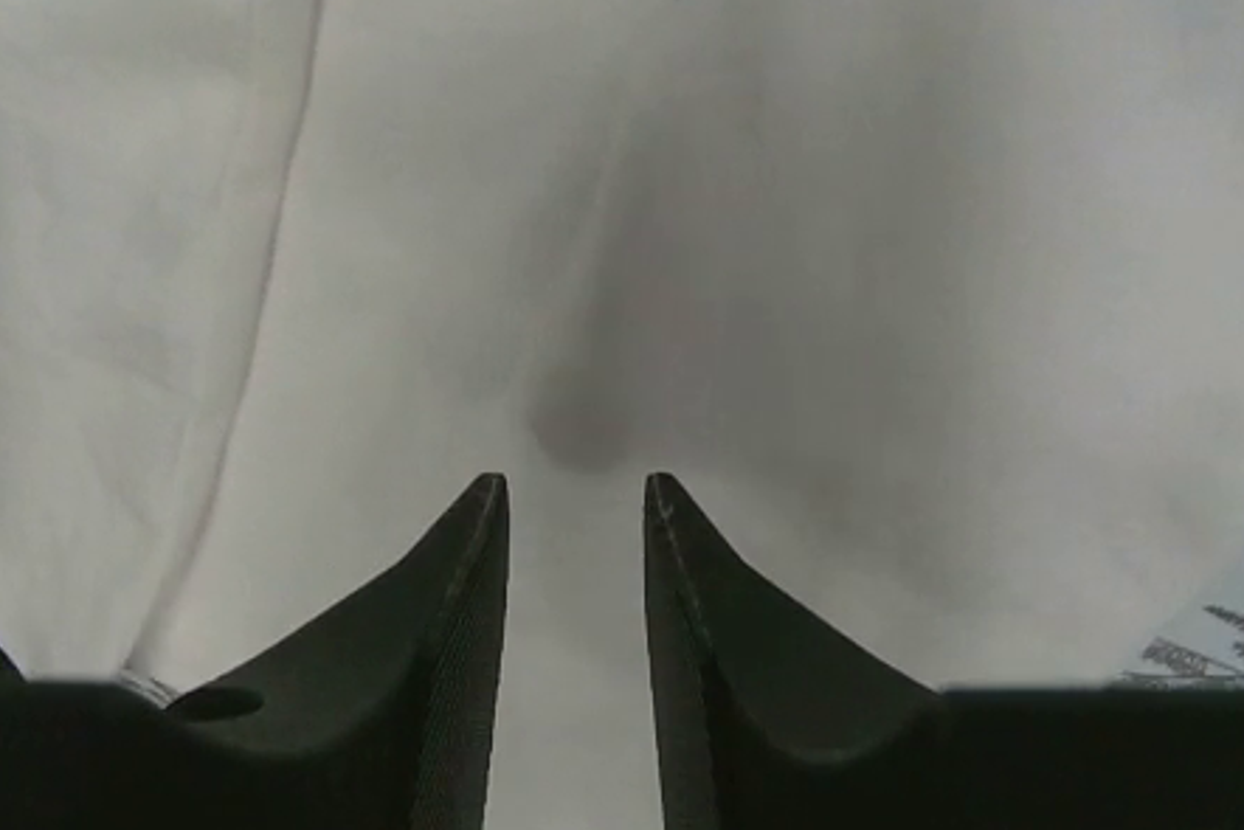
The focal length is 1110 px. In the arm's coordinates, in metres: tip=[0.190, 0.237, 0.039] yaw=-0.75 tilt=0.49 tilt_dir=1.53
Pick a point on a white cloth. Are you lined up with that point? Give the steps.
White cloth: pixel (899, 105)
Spot straight below the gripper: (633, 396)
Offset right in the picture ≈ 0.034 m
Offset up in the picture ≈ 0.049 m
Picture right, in the arm's axes = (cos(yaw), sin(yaw)) = (cos(-0.75), sin(-0.75)) = (0.732, -0.682)
Picture up, in the arm's axes = (-sin(yaw), cos(yaw)) = (0.682, 0.732)
Move = offset right × picture right + offset up × picture up = 0.034 × (0.732, -0.682) + 0.049 × (0.682, 0.732) = (0.058, 0.013) m
Target = tip + move = (0.190, 0.237) + (0.058, 0.013) = (0.248, 0.250) m
Length of the move = √(0.058² + 0.013²) = 0.059 m
Lined up (within 0.02 m)? 0.059 ≥ 0.02, so no
